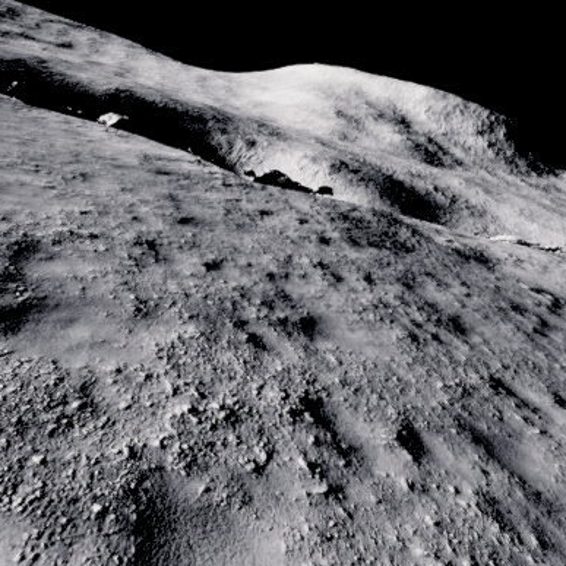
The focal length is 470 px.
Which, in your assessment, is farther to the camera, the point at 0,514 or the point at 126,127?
the point at 126,127

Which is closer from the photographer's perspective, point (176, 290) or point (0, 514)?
point (0, 514)

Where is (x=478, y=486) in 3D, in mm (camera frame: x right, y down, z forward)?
(1789, 1873, 4677)

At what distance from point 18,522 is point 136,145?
16.3 metres

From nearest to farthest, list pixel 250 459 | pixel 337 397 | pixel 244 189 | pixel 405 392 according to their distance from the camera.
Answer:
1. pixel 250 459
2. pixel 337 397
3. pixel 405 392
4. pixel 244 189

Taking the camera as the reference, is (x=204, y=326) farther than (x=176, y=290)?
No

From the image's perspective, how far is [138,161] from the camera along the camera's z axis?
1382cm

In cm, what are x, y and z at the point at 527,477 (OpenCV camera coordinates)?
(249, 199, 525)

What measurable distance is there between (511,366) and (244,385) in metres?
5.74

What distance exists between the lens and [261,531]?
10.0 feet

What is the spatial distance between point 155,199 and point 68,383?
24.4ft

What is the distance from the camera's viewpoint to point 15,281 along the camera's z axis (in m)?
4.78

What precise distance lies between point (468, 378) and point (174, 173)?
33.8 ft

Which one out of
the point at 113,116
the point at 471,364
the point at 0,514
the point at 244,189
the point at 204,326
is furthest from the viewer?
the point at 113,116

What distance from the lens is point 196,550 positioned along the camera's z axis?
273cm

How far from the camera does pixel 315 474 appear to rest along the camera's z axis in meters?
3.80

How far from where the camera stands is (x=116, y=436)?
3305 mm

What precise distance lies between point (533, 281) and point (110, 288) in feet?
53.1

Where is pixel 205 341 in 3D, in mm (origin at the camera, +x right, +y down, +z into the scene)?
(-890, 644, 5224)

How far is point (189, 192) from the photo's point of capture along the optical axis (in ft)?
40.8

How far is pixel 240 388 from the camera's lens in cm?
458

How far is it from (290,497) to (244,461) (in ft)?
1.37

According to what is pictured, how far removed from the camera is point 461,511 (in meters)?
4.19
